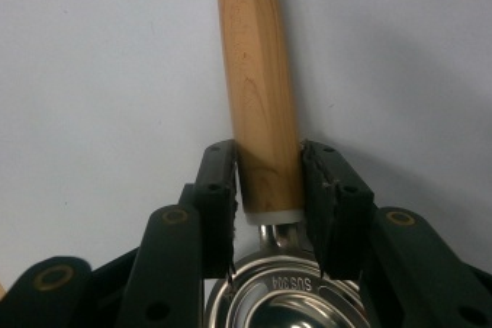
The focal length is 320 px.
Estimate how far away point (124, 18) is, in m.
0.14
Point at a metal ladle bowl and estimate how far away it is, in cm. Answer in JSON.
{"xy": [286, 299], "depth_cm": 8.9}
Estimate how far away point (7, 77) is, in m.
0.16
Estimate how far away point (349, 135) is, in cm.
10.9
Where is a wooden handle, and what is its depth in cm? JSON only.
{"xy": [259, 89], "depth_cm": 9.3}
